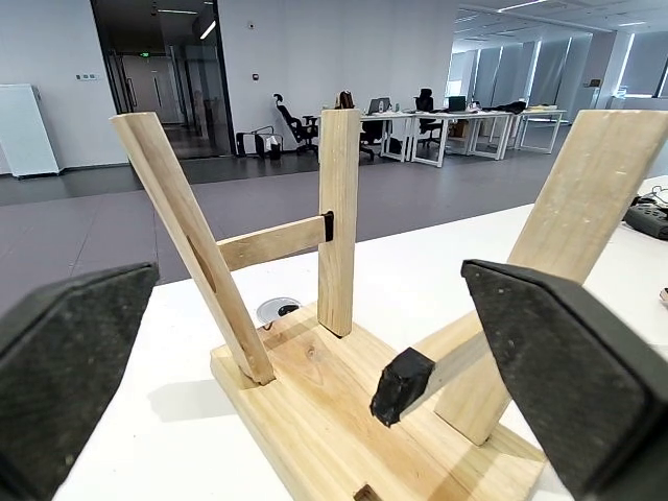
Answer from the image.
Give your best guess for how wide the wooden bar @ (144,141) is. Give it in inches. Roughly is fine. Edge to edge, the wooden bar @ (144,141) spans 1 inch.
Need the wooden bar @ (144,141)'s length. Give it in inches. Roughly is fine. At full length, the wooden bar @ (144,141) measures close to 8 inches.
Give me the range from the camera to the wooden bar @ (144,141). Give it in inches. Roughly is fine. Measured from the camera, the wooden bar @ (144,141) is 7 inches away.
